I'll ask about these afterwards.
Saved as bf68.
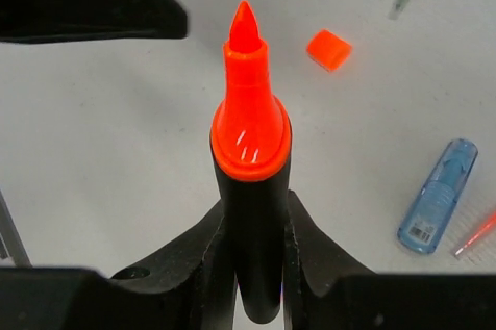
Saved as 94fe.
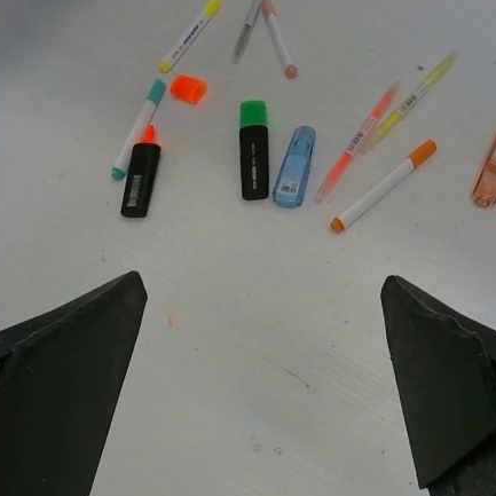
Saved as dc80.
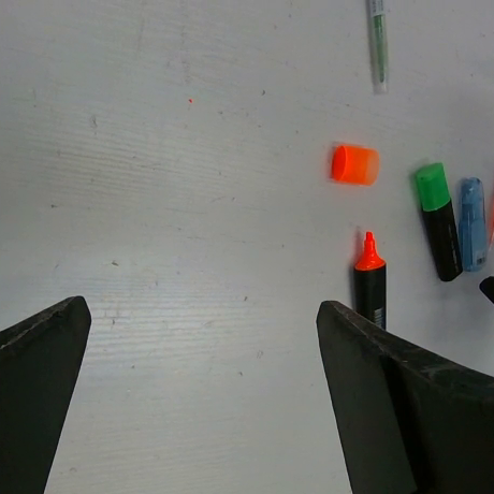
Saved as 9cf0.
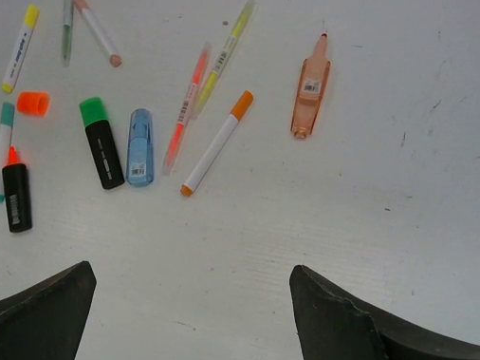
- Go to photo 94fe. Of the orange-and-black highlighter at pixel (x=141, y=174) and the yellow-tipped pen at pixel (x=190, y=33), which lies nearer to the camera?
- The orange-and-black highlighter is the nearer one.
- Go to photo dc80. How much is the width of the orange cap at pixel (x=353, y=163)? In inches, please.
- Best guess: 1.1 in.
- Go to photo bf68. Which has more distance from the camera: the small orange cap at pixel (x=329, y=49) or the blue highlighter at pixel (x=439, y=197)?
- Probably the small orange cap.
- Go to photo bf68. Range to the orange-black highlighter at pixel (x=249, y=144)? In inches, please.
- Roughly 3.1 in.
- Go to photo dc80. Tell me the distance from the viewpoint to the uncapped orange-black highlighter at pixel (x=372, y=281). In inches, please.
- Somewhere near 12.7 in.
